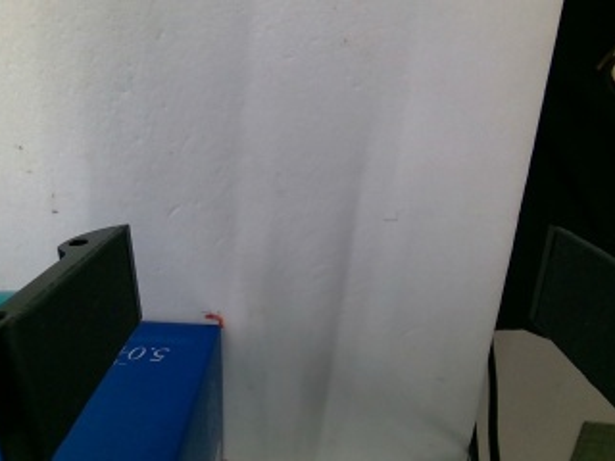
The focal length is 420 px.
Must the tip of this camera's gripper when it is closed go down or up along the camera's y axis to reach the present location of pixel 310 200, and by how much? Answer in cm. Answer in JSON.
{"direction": "up", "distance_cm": 2.1}

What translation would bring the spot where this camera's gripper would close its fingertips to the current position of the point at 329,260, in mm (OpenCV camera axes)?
(4, 7, 91)

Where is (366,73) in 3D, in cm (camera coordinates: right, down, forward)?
(2.5, -6.7, 18.0)

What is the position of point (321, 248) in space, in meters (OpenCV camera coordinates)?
(0.007, 0.009, 0.203)

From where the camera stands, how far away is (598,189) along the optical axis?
0.947 ft

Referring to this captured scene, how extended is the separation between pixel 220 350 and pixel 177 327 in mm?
24

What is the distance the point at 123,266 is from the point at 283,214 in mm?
105

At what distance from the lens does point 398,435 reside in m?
0.239

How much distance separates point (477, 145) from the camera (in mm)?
191

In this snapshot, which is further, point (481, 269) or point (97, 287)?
point (481, 269)

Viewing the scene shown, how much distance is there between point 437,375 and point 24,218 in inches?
8.84

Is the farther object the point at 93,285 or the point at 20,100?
the point at 20,100

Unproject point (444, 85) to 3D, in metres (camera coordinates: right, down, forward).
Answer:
(0.060, -0.063, 0.182)

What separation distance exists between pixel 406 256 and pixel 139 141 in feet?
0.447

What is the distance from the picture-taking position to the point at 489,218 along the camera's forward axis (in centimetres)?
20.1

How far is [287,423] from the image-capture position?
23.4 cm

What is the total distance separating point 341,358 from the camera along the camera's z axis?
0.728 ft

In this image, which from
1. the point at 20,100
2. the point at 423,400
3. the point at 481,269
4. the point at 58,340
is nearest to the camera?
the point at 58,340

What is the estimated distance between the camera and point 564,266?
8.3cm

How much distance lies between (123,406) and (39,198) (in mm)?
106

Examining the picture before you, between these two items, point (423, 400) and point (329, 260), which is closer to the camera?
point (329, 260)

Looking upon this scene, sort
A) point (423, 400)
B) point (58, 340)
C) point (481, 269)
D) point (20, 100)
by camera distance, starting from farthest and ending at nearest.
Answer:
point (423, 400), point (481, 269), point (20, 100), point (58, 340)

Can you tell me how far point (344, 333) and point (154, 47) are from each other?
0.162 m

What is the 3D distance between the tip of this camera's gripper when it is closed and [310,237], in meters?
0.088

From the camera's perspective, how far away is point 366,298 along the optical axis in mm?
212

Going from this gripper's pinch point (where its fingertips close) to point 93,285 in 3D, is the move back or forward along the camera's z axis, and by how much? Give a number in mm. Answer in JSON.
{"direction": "back", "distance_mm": 30}

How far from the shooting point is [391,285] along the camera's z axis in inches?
8.27
